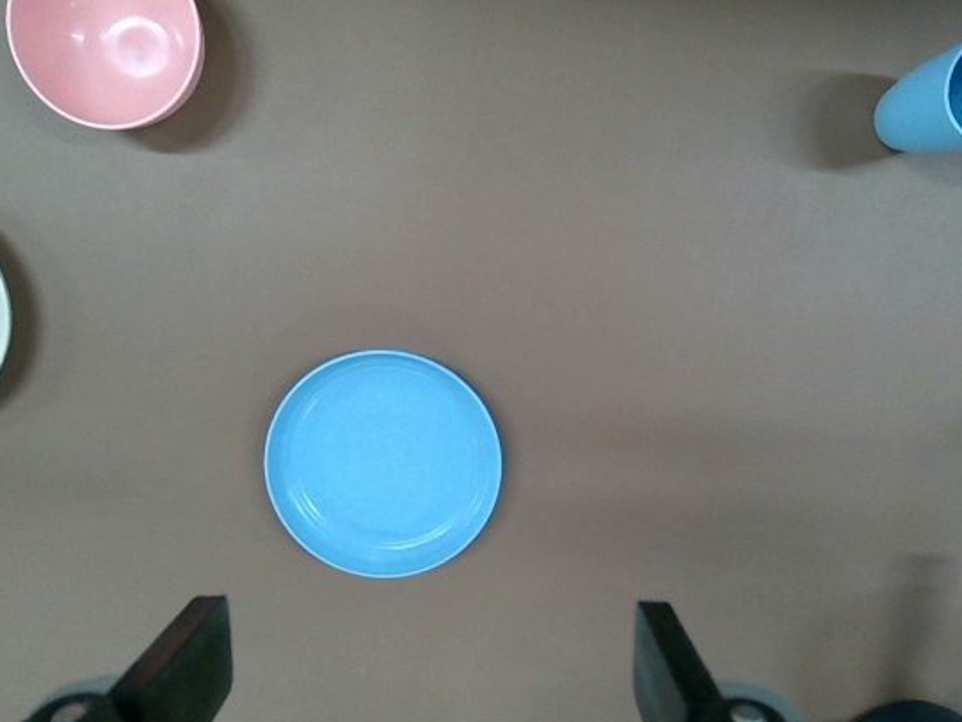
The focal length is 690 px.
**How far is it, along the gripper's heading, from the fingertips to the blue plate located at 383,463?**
Looks like 43.0 centimeters.

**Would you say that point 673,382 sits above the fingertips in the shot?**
Yes.

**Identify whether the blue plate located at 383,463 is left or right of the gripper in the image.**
Left, judging by the image.

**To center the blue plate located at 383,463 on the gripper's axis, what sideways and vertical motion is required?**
Move the gripper 7.3 centimeters to the left and 7.4 centimeters down.

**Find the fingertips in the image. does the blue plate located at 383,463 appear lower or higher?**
The blue plate located at 383,463 is higher in the image.

